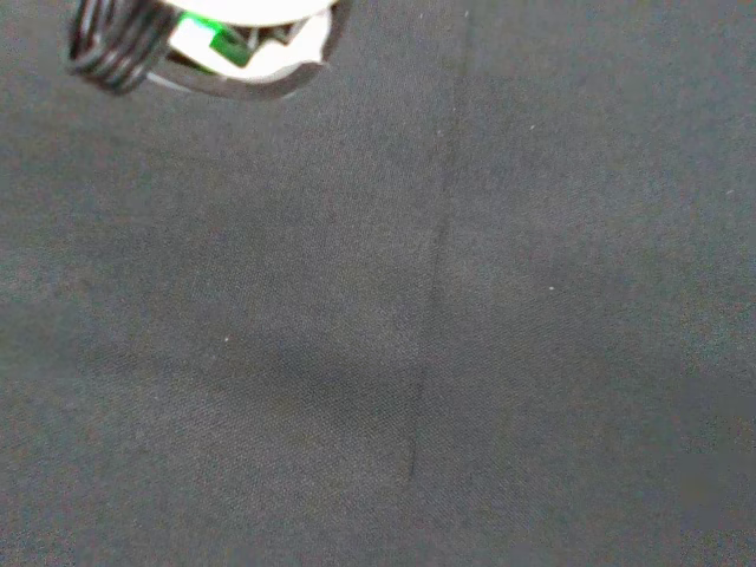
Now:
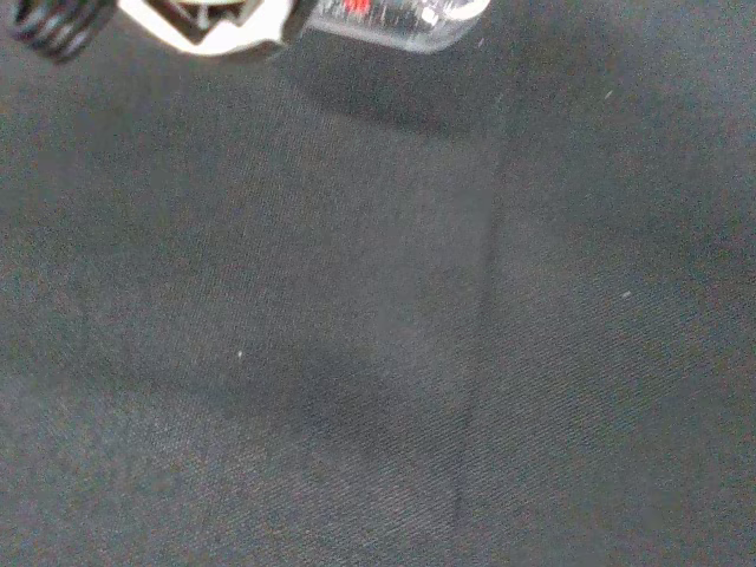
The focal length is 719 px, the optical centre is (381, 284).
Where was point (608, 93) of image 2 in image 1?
[531, 127]
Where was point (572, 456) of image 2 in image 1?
[508, 421]
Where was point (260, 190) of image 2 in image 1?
[242, 206]
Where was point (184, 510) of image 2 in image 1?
[181, 468]
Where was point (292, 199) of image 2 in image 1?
[269, 212]
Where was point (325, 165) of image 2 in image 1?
[296, 185]
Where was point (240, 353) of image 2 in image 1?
[227, 339]
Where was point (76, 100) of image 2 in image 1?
[85, 134]
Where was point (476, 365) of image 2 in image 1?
[427, 347]
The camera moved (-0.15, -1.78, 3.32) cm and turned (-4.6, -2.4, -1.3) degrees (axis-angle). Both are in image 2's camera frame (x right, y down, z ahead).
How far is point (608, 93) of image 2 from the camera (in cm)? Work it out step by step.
Same point in image 1: (531, 127)
Lens distortion: small
Corrected for the turn = (531, 127) rotated by (4.6, 2.4, 1.3) degrees = (571, 67)
Shift in x = 571 − 608 = -37 px
Pixels from centre = 571 − 381 = 190 px
Depth = (focal length × move right − pixels from centre × move ahead) ÷ shift = (719 × (-0.15) − 190 × 3.32) ÷ (-37) = (-107.85 − 630.8) ÷ (-37) = -738.65 ÷ (-37) = 20.0 cm
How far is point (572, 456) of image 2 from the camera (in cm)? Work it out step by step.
Same point in image 1: (508, 421)
Lens distortion: small
Corrected for the turn = (508, 421) rotated by (4.6, 2.4, 1.3) degrees = (535, 366)
Shift in y = 366 − 456 = -90 px
Pixels from centre = 366 − 284 = 82 px
Depth = (focal length × move down − pixels from centre × move ahead) ÷ shift = (719 × (-1.78) − 82 × 3.32) ÷ (-90) = (-1279.82 − 272.24) ÷ (-90) = -1552.06 ÷ (-90) = 17.2 cm
